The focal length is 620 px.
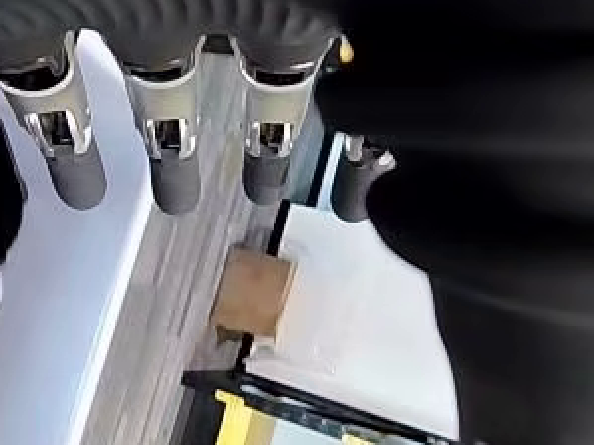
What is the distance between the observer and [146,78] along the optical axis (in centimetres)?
14.3

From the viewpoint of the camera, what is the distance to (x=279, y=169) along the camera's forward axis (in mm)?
185

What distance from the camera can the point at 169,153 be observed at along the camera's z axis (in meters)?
0.169

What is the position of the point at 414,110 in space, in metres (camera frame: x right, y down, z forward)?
(0.010, -0.010, 0.061)

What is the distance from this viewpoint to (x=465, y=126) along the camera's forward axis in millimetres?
57

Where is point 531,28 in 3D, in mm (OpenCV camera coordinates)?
(18, -14, 54)

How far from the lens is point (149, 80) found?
0.144 meters

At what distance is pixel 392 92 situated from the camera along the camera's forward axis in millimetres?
62

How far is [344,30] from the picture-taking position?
0.068m

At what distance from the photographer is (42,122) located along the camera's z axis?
141 millimetres

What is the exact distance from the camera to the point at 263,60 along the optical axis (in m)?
0.137

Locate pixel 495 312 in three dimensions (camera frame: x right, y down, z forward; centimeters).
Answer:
(1.8, 0.8, 5.8)
